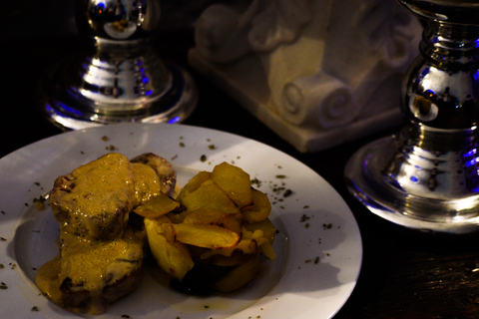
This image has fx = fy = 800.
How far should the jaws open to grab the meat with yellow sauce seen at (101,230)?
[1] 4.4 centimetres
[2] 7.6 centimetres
2
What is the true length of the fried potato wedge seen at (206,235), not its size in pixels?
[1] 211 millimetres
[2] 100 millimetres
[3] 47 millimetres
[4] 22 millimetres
3
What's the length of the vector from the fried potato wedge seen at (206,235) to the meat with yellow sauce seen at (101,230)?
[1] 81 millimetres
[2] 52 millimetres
1
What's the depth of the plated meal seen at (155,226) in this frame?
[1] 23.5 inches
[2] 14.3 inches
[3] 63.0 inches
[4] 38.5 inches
1
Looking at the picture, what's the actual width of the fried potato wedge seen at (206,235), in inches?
0.6 inches.
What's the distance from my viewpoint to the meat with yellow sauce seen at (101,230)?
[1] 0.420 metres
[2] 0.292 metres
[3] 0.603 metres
3
